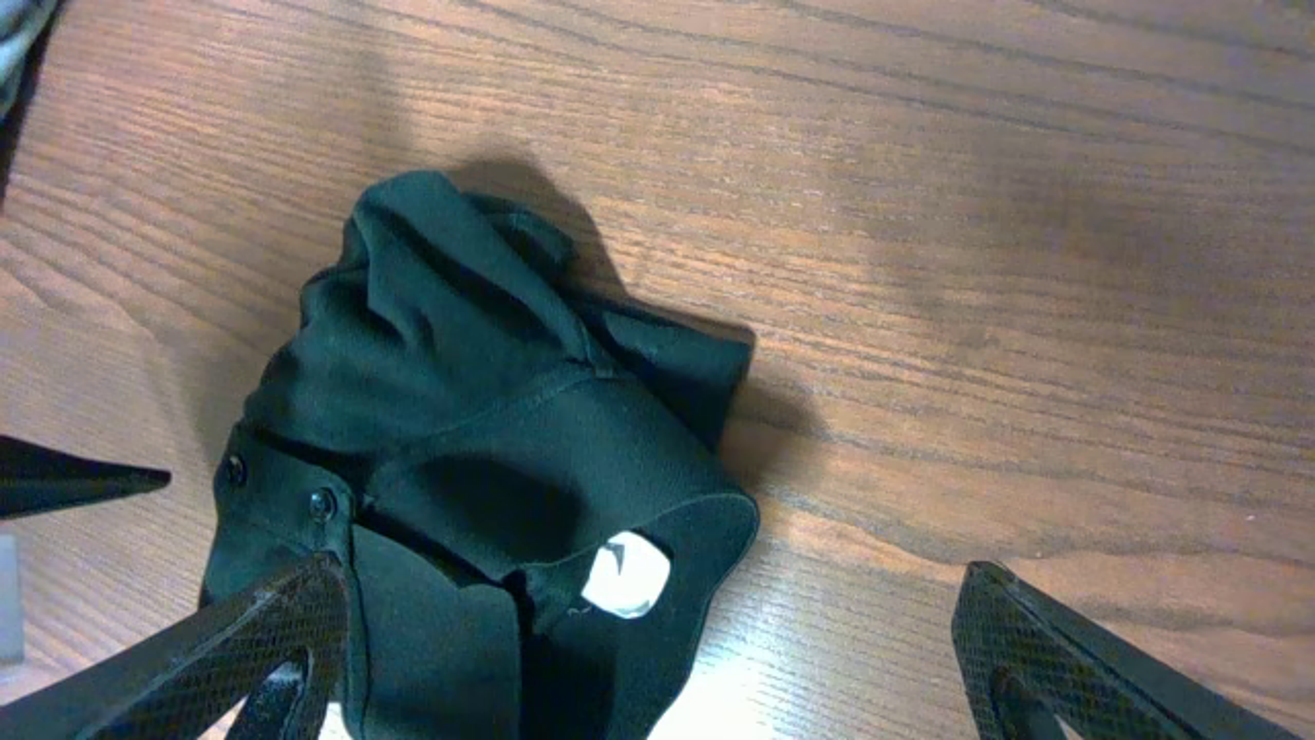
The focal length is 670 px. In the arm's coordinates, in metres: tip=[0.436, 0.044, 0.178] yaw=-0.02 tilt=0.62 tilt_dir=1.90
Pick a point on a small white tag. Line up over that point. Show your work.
Small white tag: at (631, 566)
Spot straight below the gripper: (755, 522)
Gap right in the image ~ -0.047 m
Gap up in the image ~ -0.017 m
Image right, in the arm's axes = (cos(yaw), sin(yaw)) = (cos(-0.02), sin(-0.02)) = (1.000, -0.020)
Image up, in the arm's axes = (-sin(yaw), cos(yaw)) = (0.020, 1.000)
Move = gap right * image right + gap up * image up = -0.047 * (1.000, -0.020) + (-0.017) * (0.020, 1.000) = (-0.047, -0.016) m
New position = tip + move = (0.436, 0.044) + (-0.047, -0.016) = (0.389, 0.028) m
Distance to move = sqrt((-0.047)**2 + (-0.016)**2) = 0.050 m
Lined up to begin with (within 0.02 m)? 0.050 >= 0.02, so no
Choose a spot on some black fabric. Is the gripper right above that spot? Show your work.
Black fabric: at (485, 410)
Spot straight below the gripper: (755, 522)
Gap right in the image ~ -0.108 m
Gap up in the image ~ 0.043 m
Image right, in the arm's axes = (cos(yaw), sin(yaw)) = (cos(-0.02), sin(-0.02)) = (1.000, -0.020)
Image up, in the arm's axes = (-sin(yaw), cos(yaw)) = (0.020, 1.000)
Move = gap right * image right + gap up * image up = -0.108 * (1.000, -0.020) + 0.043 * (0.020, 1.000) = (-0.107, 0.045) m
New position = tip + move = (0.436, 0.044) + (-0.107, 0.045) = (0.329, 0.089) m
Distance to move = sqrt((-0.107)**2 + 0.045**2) = 0.116 m
Lined up (within 0.02 m)? 0.116 >= 0.02, so no
